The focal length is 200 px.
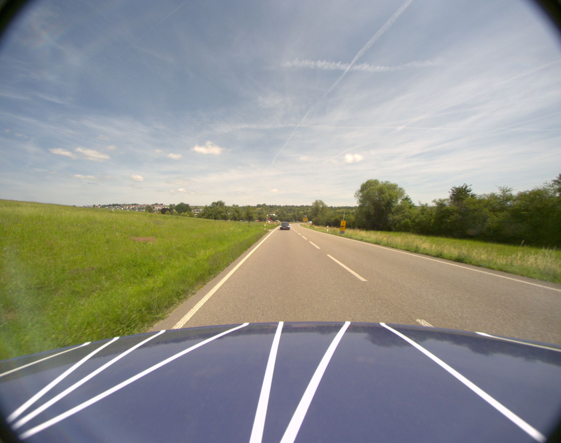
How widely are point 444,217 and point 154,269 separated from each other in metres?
44.4

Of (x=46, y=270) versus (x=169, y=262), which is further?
(x=169, y=262)

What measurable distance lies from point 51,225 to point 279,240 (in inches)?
549

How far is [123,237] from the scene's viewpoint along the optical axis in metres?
10.4

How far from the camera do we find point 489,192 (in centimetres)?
2989

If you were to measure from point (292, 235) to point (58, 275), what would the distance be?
1814cm

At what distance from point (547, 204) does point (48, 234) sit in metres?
41.0

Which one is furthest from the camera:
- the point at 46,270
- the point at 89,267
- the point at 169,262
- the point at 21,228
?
the point at 21,228

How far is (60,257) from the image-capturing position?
6.27 metres

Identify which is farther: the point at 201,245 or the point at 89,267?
the point at 201,245

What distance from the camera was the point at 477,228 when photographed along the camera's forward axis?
2878 centimetres

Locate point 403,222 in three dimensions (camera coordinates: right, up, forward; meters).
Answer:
(28.49, 0.35, 46.20)

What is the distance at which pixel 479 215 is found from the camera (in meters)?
28.1

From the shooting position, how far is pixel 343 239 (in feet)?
58.7

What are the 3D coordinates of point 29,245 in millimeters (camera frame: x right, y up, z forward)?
(-9096, -780, 7102)

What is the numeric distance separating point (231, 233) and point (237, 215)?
46286 mm

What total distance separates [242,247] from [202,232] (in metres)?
8.38

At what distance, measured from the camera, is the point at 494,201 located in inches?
1083

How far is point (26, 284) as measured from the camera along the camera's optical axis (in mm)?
4457

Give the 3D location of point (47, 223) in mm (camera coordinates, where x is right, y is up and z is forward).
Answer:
(-14211, 9, 11964)

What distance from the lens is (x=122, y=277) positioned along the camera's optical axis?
5.86 metres

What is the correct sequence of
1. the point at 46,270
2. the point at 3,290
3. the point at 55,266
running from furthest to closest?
the point at 55,266 > the point at 46,270 > the point at 3,290

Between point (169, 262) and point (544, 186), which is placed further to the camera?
point (544, 186)
